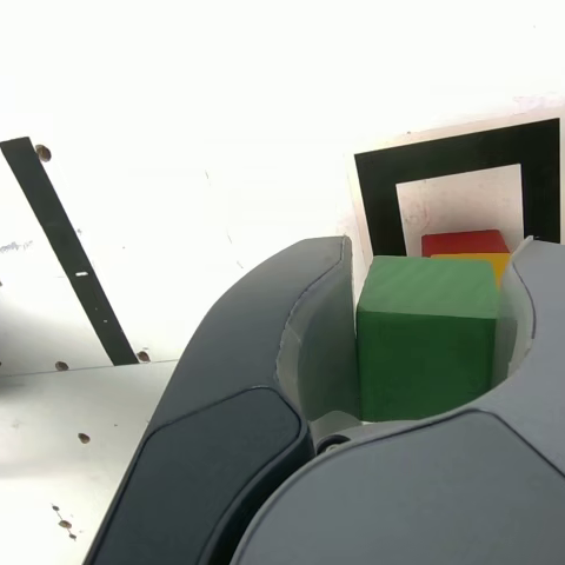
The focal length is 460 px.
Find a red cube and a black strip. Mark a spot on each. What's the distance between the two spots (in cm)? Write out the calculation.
Red cube: pixel (463, 243), depth ≈ 22.9 cm
Black strip: pixel (66, 247), depth ≈ 27.2 cm
Gap in the image plane ≈ 22.6 cm
Depth gap = 27.2 - 22.9 = 4.3 cm
Distance = sqrt(gap in the image plane^2 + depth gap^2) = sqrt(22.6^2 + 4.3^2) = 23.0 cm
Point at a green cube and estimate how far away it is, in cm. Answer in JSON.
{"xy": [427, 336], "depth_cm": 11.1}
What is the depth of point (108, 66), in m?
0.224
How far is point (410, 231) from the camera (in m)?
0.244
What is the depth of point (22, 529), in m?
0.411
